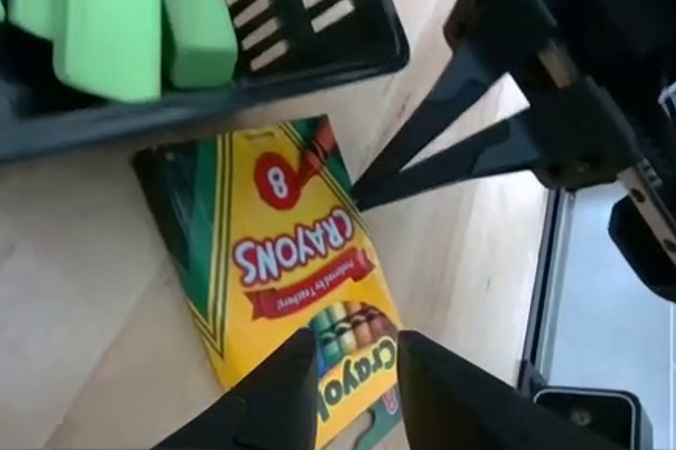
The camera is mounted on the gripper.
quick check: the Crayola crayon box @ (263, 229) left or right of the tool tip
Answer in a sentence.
I'm going with left.
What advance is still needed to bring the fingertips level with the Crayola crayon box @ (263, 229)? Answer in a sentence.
It's 0.042 metres.
